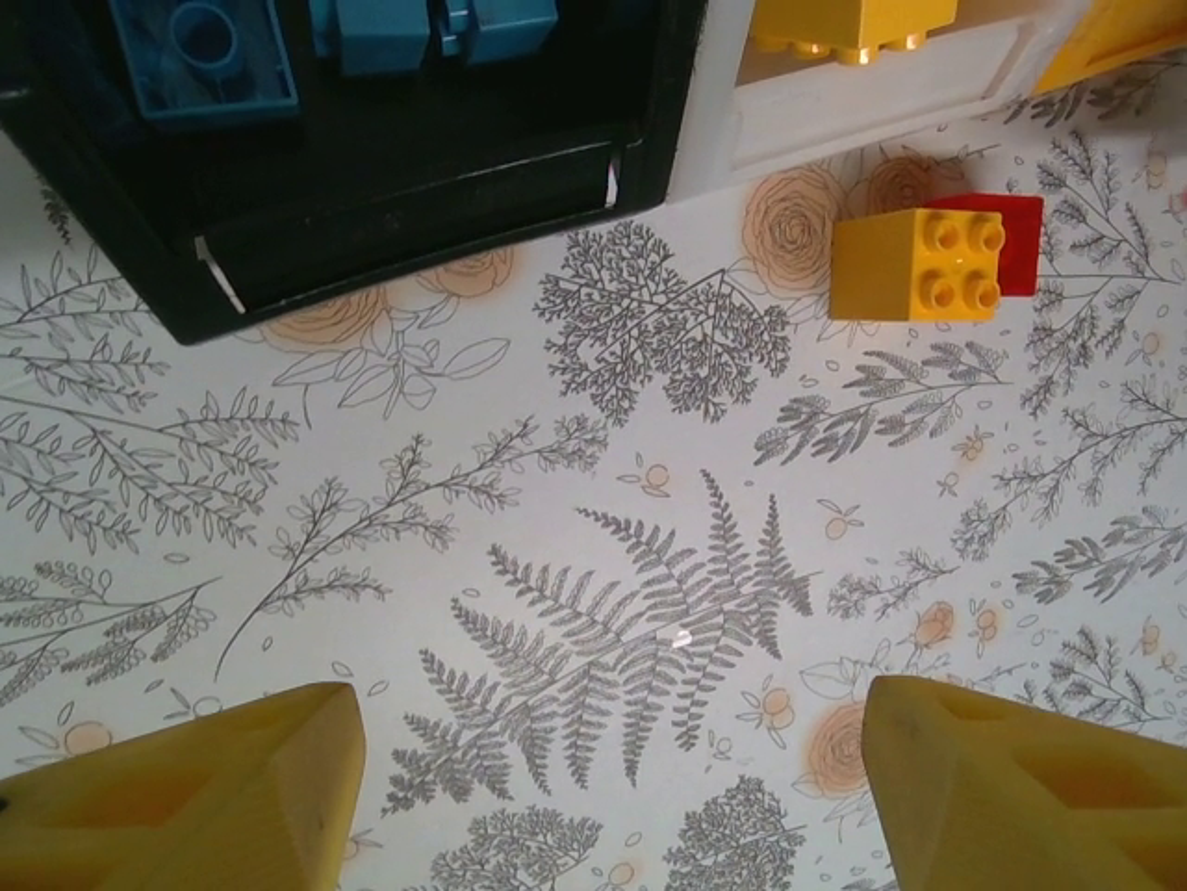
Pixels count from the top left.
How long is the orange-yellow Lego brick at pixel (909,264) at its longest point? Measure in cm. Roughly is fine. 5cm.
Set the gripper width for the orange-yellow Lego brick at pixel (909,264): how wide is it? Measure in cm. Roughly is fine. 3cm.
So how far away from us is the orange-yellow Lego brick at pixel (909,264) in this picture? Measure in cm. Roughly is fine. 20cm.
